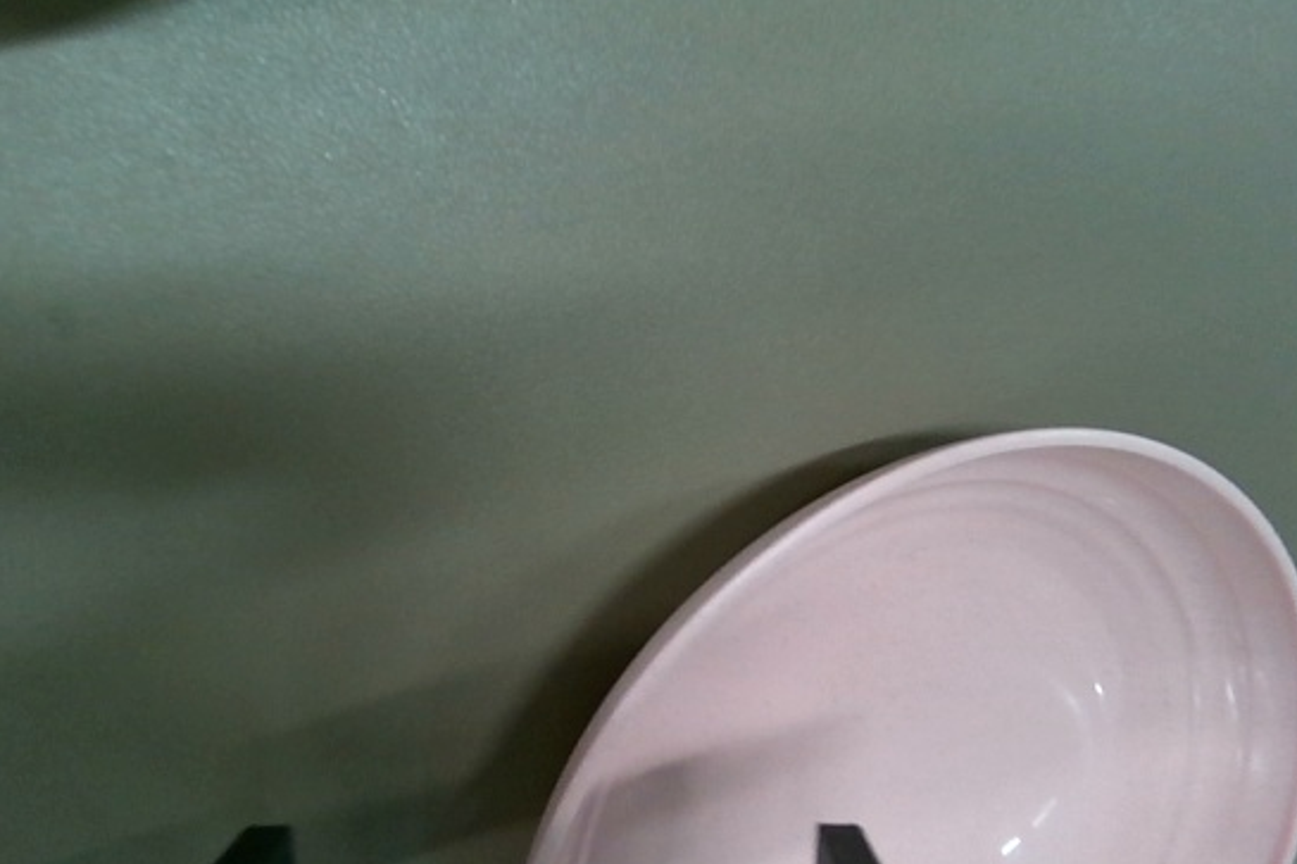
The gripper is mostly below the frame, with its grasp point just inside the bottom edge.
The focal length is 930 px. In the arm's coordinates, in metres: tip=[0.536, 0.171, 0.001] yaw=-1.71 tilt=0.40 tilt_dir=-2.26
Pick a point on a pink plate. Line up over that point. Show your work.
Pink plate: pixel (1022, 655)
Going straight down, the gripper lands at: (556, 849)
Gap right in the image ≈ 0.107 m
Gap up in the image ≈ 0.015 m
Image right, in the arm's axes = (cos(yaw), sin(yaw)) = (cos(-1.71), sin(-1.71)) = (-0.139, -0.990)
Image up, in the arm's axes = (-sin(yaw), cos(yaw)) = (0.990, -0.139)
Move = gap right * image right + gap up * image up = 0.107 * (-0.139, -0.990) + 0.015 * (0.990, -0.139) = (0.000, -0.108) m
New position = tip + move = (0.536, 0.171) + (0.000, -0.108) = (0.536, 0.063) m
Distance to move = sqrt(0.000^2 + (-0.108)^2) = 0.108 m
Lined up to begin with (within 0.02 m)? 0.108 >= 0.02, so no
